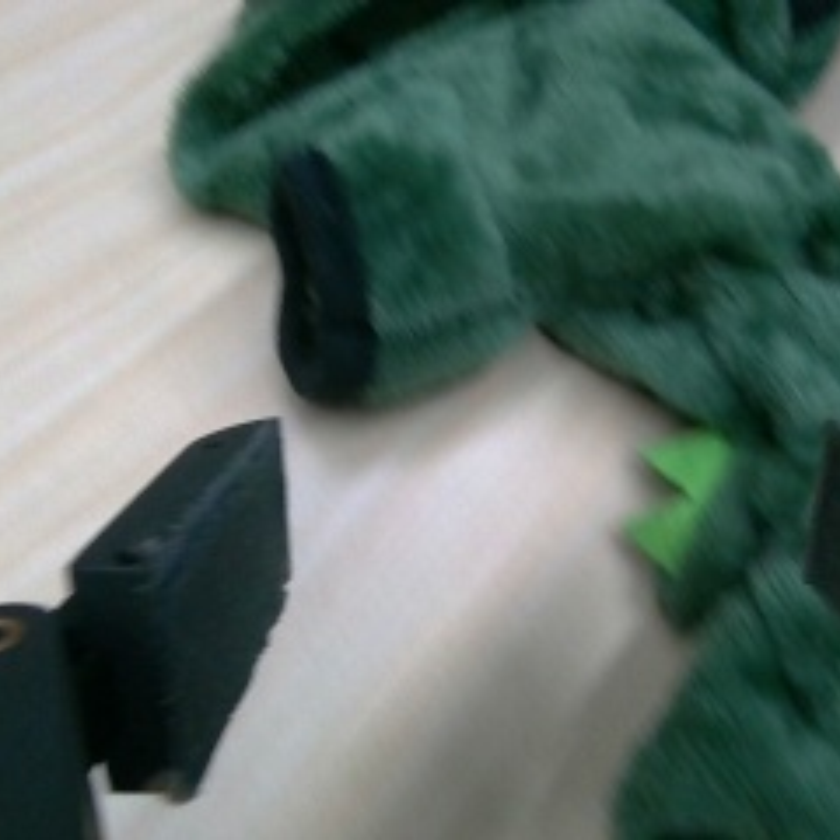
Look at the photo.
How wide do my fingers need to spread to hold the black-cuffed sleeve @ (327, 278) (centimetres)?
4.5 centimetres
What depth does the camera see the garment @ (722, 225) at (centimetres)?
16.1 centimetres
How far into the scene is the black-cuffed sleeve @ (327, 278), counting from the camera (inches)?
5.7 inches
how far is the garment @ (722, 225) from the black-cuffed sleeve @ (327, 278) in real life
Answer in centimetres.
8.3 centimetres
